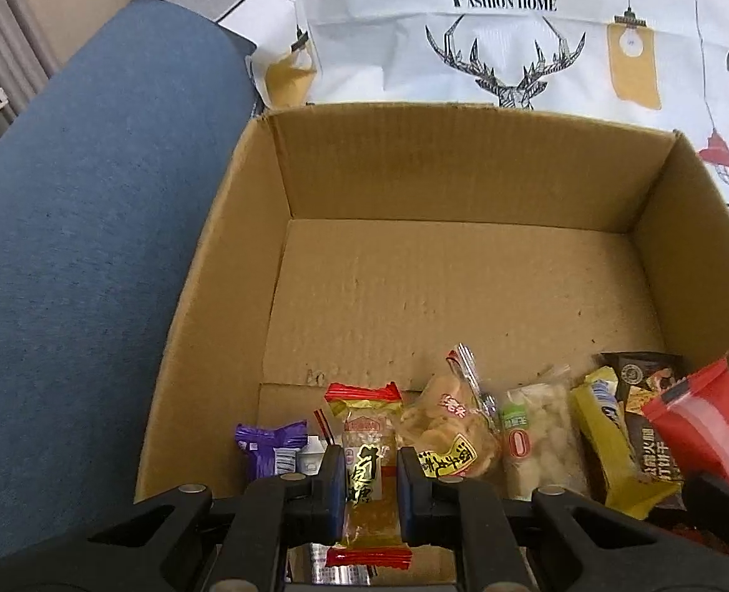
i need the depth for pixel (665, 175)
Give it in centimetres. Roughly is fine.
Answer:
around 25 cm
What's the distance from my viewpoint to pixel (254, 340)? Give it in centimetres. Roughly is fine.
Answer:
around 26 cm
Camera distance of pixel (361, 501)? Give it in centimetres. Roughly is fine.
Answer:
around 12 cm
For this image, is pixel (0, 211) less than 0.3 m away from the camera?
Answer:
yes
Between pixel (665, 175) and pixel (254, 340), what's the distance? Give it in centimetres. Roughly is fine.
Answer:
around 28 cm
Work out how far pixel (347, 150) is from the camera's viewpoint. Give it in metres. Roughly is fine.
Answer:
around 0.28 m
